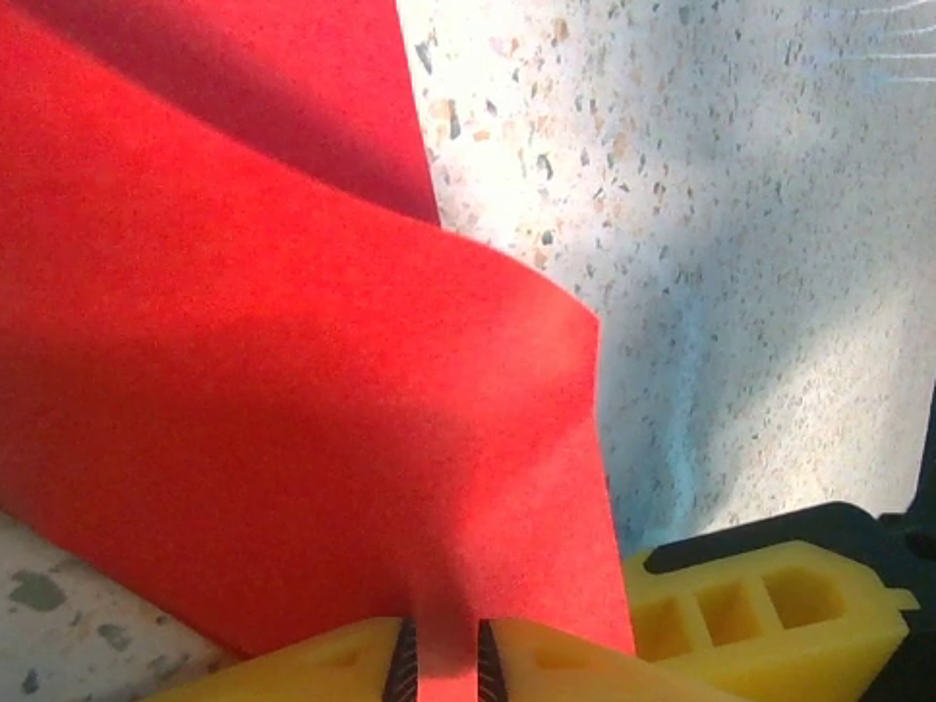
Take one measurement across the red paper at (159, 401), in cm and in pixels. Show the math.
Physical size ~ 3.8 cm
Edge pixels: (77, 552), (287, 167)
Apparent size = sqrt((287 - 77)**2 + (552 - 167)**2) = 439 px
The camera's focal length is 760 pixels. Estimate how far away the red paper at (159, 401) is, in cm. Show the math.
Distance from the camera = focal length * physical size / apparent size = 760 * 3.8 / 439 = 6.6 cm
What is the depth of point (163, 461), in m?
0.066
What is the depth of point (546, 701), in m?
0.068
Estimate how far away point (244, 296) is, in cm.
6.6
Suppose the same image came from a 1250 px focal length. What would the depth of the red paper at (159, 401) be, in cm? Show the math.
Distance from the camera = focal length * physical size / apparent size = 1250 * 3.8 / 439 = 10.8 cm
